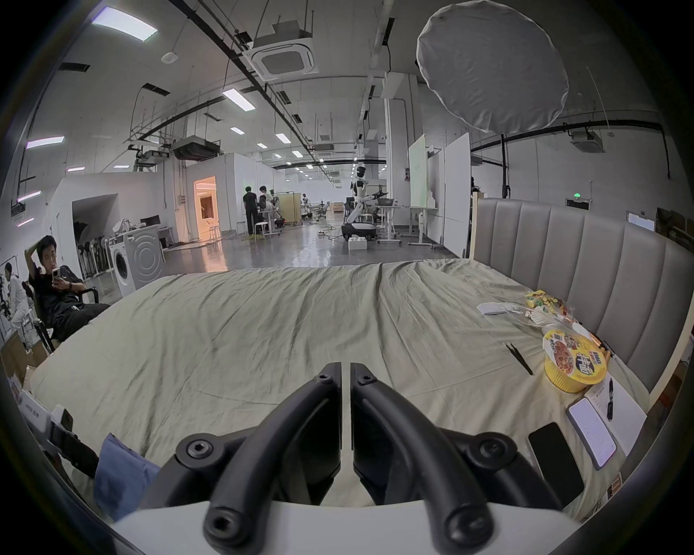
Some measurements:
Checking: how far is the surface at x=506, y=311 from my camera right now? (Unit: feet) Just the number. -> 1.6
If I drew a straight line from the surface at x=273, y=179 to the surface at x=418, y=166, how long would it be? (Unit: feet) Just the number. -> 18.6
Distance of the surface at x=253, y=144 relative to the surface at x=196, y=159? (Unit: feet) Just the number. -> 7.5
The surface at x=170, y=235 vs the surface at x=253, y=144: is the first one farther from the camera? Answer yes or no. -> No.
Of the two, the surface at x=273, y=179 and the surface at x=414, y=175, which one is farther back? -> surface at x=273, y=179
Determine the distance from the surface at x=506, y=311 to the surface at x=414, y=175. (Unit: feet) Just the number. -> 13.4
